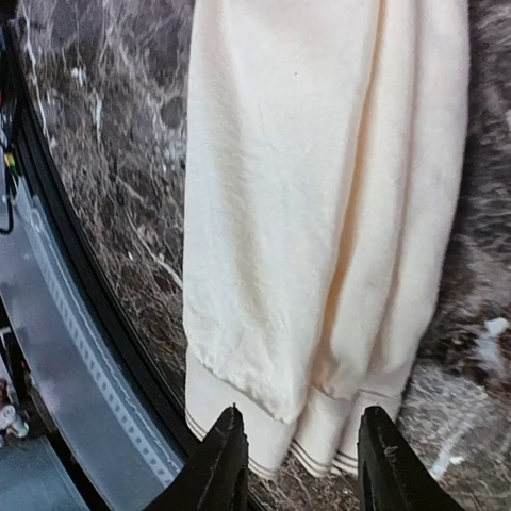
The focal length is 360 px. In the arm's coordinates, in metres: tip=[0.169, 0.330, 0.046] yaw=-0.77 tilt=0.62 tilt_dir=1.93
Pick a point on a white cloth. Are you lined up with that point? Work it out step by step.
White cloth: pixel (328, 105)
Where the gripper would land if lowered vertically: (347, 394)
Gap right in the picture ≈ -0.004 m
Gap up in the picture ≈ 0.091 m
Picture right, in the arm's axes = (cos(yaw), sin(yaw)) = (cos(-0.77), sin(-0.77)) = (0.718, -0.696)
Picture up, in the arm's axes = (-sin(yaw), cos(yaw)) = (0.696, 0.718)
Move = gap right × picture right + gap up × picture up = -0.004 × (0.718, -0.696) + 0.091 × (0.696, 0.718) = (0.060, 0.068) m
New position = tip + move = (0.169, 0.330) + (0.060, 0.068) = (0.229, 0.398) m
Distance to move = √(0.060² + 0.068²) = 0.091 m
Lined up (within 0.02 m)? 0.091 ≥ 0.02, so no
